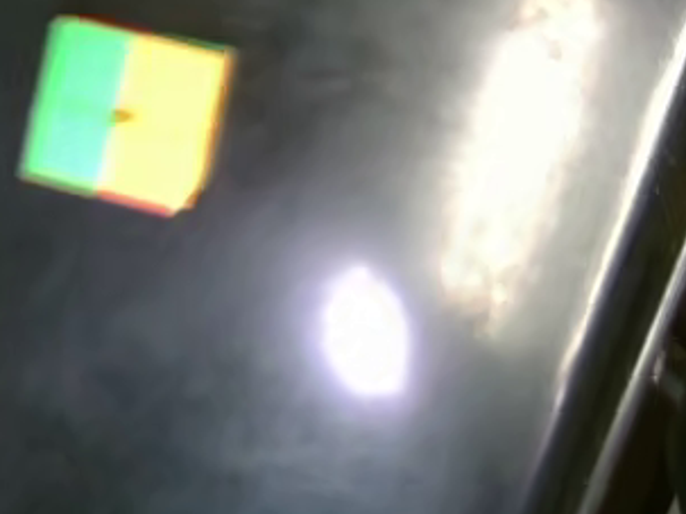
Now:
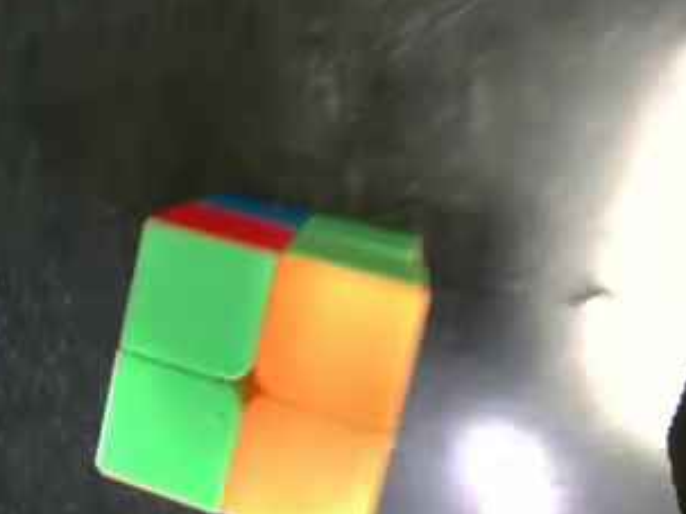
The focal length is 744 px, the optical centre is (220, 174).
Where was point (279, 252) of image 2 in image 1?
[139, 38]
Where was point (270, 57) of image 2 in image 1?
out of view
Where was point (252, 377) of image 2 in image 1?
[117, 110]
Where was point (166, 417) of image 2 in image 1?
[70, 141]
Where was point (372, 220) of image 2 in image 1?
[204, 40]
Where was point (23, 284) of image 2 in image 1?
out of view
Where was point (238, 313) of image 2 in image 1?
[114, 74]
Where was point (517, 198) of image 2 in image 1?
[294, 25]
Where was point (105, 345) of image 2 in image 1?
[24, 131]
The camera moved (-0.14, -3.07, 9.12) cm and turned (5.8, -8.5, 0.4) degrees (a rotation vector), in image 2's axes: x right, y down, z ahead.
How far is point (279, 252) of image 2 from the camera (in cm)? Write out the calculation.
Match in image 1: (139, 38)
Lens distortion: small
With the camera's turn undone = (139, 38) rotated by (-5.8, 8.5, -0.4) degrees = (249, 115)
Parallax in y = 115 - 252 = -137 px
Pixels from centre = 115 - 174 = -59 px
Depth = (focal length · move down - pixels from centre · move ahead) / parallax = (744 · (-3.07) - (-59) · 9.12) / (-137) = (-2284.08 - (-538.08)) / (-137) = -1746 / (-137) = 12.7 cm
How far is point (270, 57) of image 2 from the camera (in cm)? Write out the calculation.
Match in image 1: out of view, so can't triangulate
Estimated depth ≈ 17.0 cm
